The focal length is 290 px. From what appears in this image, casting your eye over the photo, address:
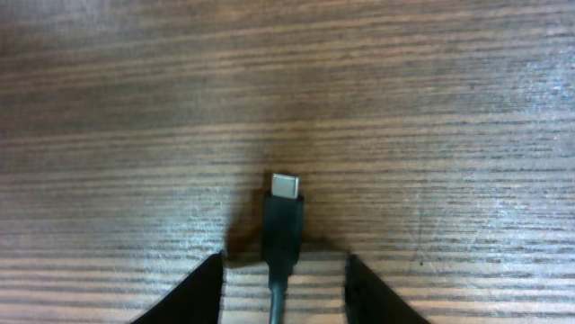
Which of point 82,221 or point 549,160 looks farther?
point 82,221

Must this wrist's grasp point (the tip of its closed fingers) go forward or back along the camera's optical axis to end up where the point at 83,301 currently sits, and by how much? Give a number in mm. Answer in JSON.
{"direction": "forward", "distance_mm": 18}

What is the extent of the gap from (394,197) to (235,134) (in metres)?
0.05

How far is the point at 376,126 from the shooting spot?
8.1 centimetres

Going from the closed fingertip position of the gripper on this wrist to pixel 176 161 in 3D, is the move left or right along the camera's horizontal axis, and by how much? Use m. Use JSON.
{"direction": "left", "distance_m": 0.033}

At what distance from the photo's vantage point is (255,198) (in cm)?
9.1

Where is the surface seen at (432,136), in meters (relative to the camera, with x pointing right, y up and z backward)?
(0.041, 0.007, -0.080)

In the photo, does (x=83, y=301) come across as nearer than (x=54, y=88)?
No

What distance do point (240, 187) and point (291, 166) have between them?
0.02m

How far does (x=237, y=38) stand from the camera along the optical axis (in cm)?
7.8

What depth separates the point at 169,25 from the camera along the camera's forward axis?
79 mm

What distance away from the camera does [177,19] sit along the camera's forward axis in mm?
78

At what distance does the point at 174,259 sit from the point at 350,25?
92 mm

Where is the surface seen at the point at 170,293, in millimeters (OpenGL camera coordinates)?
(-26, -30, -66)

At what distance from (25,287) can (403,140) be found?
14.9 centimetres

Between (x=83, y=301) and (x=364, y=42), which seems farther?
(x=83, y=301)

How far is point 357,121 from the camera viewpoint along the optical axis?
3.18 inches

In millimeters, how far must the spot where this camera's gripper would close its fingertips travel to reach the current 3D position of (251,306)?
23

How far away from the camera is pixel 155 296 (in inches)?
4.22

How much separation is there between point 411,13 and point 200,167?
7.1 centimetres

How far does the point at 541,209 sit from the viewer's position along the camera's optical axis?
0.08 meters

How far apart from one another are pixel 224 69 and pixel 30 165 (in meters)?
0.08

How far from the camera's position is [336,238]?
9.2cm

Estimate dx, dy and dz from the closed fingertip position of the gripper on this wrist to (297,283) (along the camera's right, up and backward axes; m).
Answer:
(0.005, -0.006, -0.004)

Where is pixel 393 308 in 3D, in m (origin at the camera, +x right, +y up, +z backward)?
(0.023, -0.031, -0.061)
